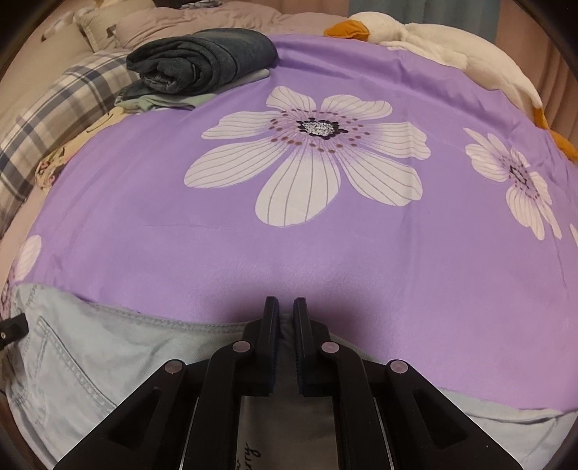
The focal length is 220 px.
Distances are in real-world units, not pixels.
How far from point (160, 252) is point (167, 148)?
131 mm

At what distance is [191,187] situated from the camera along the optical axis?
161 millimetres

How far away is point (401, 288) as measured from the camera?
0.116 meters

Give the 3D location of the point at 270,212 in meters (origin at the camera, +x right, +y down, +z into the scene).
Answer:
(-0.012, -0.024, 0.146)

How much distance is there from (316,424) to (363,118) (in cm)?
28.1

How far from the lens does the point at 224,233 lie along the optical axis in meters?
0.138

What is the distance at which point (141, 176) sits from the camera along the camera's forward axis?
0.172 m

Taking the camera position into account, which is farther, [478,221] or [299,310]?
[478,221]

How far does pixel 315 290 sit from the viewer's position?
0.386ft

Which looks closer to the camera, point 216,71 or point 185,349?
point 185,349

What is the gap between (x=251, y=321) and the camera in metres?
0.110

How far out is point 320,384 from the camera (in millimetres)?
65

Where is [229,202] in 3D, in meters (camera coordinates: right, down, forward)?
(-0.042, -0.032, 0.151)

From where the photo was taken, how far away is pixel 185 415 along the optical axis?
52 mm

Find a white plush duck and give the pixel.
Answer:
(452,47)

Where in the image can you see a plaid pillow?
[54,123]

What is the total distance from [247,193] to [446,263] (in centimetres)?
14.7

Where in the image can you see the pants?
(90,351)

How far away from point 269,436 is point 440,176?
236 millimetres

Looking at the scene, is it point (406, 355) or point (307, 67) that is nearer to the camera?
point (406, 355)
